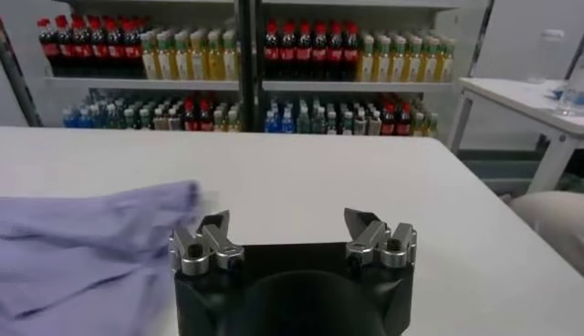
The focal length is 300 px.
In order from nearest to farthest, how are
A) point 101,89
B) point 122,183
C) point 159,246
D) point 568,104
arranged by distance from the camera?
point 159,246 < point 122,183 < point 568,104 < point 101,89

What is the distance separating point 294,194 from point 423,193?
0.201 meters

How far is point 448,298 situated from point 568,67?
96.39 inches

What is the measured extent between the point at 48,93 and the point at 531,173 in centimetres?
290.7

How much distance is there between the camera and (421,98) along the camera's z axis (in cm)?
173.7

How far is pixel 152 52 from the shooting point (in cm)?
133.7

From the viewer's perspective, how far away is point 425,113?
150.6 cm

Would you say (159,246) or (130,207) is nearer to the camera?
(159,246)

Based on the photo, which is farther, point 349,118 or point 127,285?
point 349,118

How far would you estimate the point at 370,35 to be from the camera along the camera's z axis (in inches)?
57.20

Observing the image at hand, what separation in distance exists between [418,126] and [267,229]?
51.13 inches

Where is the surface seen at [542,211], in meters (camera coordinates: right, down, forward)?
(0.639, 0.103, 0.774)

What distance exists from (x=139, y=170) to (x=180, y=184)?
113 millimetres

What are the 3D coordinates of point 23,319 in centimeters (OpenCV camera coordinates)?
(-24.4, 13.2, 27.0)

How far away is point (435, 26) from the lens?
63.03 inches

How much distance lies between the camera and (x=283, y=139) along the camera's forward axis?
0.636 metres

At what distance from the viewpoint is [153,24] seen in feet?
5.070

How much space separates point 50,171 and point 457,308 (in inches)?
24.42

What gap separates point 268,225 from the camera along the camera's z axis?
39.4 cm

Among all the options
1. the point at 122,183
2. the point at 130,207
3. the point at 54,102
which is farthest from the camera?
the point at 54,102

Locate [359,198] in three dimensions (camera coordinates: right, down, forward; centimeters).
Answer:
(9.5, 4.0, 45.1)

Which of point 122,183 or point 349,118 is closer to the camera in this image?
point 122,183

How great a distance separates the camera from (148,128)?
4.850ft
